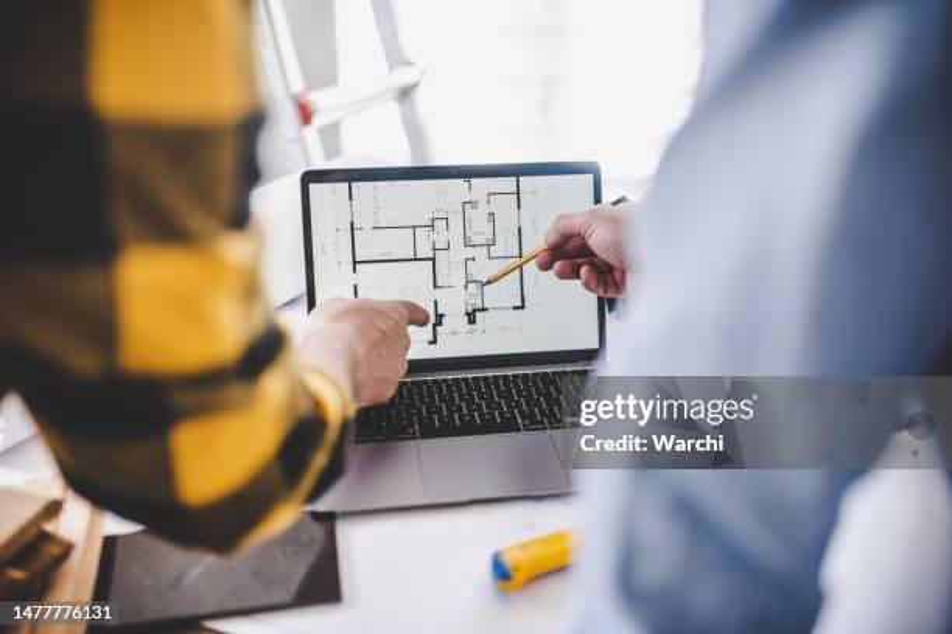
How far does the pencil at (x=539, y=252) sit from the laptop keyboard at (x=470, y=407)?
I get 16.7cm.
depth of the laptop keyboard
Roughly 98.9cm.
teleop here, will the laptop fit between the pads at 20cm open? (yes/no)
No.
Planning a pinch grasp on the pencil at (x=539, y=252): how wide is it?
It measures about 0.8cm.
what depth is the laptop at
Maybe 107.2cm.
